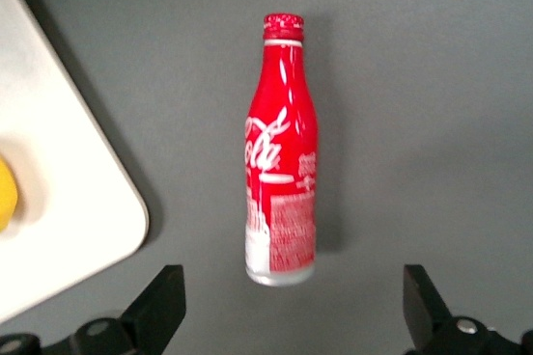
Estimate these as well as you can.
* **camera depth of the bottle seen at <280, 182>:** 24.7 centimeters
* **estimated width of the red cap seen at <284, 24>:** 1.8 centimeters
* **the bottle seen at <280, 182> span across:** 4.9 centimeters
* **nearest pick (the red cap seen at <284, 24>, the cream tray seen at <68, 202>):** The red cap
